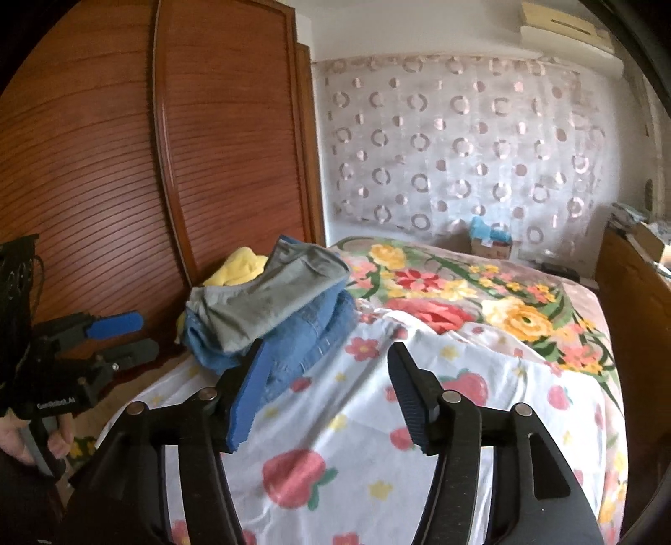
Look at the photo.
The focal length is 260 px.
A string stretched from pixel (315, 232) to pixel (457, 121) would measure 129.1 centimetres.
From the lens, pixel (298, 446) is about 25.4 centimetres away.
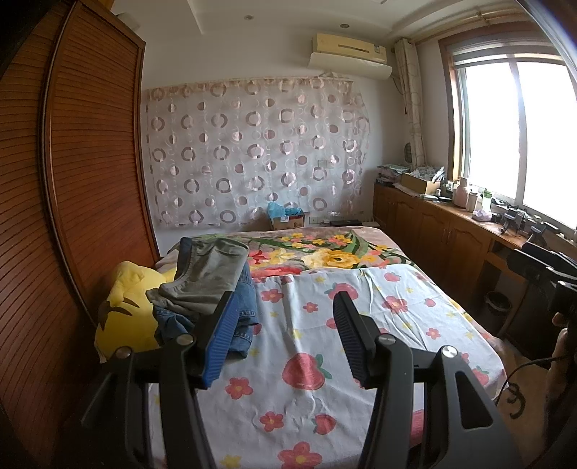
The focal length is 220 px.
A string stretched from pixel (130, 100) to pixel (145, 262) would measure 92.7 centimetres.
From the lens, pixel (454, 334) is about 33.8 centimetres away.
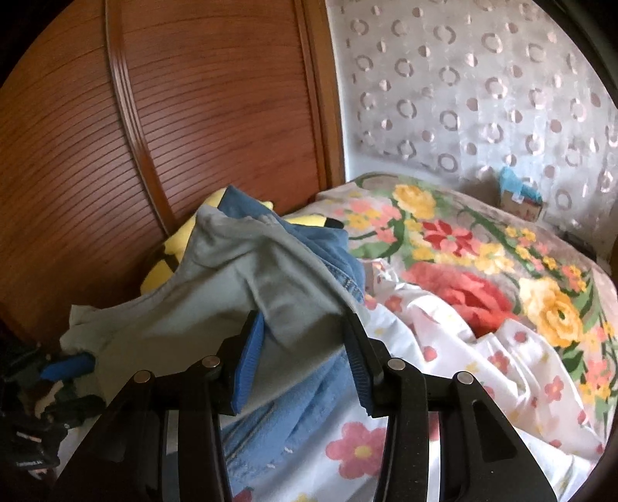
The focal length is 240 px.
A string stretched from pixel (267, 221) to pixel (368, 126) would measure 186.9 centimetres.
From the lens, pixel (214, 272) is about 14.3 centimetres away.
